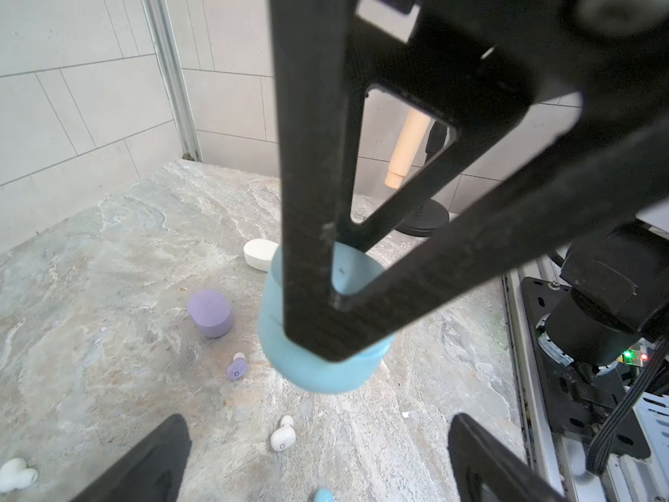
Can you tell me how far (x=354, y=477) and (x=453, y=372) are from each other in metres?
0.144

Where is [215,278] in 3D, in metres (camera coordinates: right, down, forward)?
(-0.167, 0.037, 0.382)

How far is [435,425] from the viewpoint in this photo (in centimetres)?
25.7

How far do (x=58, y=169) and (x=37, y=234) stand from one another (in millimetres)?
112

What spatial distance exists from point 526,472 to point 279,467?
0.719ft

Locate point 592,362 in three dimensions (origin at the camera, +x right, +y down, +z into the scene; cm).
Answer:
(25.9, 10.6, 29.4)

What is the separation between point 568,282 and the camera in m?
0.287

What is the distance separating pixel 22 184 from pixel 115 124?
0.195 metres

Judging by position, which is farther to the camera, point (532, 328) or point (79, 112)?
point (79, 112)

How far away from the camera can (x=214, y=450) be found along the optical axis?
0.746ft

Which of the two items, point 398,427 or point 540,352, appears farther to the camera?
point 540,352

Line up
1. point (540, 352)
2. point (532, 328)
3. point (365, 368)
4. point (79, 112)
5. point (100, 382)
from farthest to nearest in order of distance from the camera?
1. point (79, 112)
2. point (532, 328)
3. point (540, 352)
4. point (100, 382)
5. point (365, 368)

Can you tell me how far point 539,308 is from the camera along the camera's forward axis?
35.7 centimetres

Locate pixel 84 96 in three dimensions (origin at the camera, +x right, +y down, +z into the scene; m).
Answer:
(-0.451, -0.259, 0.491)

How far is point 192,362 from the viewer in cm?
28.6

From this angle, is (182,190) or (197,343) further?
(182,190)

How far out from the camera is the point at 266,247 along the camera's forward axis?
40.1 centimetres

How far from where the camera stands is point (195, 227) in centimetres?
46.9

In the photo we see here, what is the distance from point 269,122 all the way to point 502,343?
59.2 cm

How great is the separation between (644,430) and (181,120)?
2.948 feet

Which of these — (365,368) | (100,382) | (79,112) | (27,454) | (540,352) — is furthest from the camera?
(79,112)

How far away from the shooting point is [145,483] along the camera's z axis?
0.068 meters

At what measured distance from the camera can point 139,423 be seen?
0.238 m
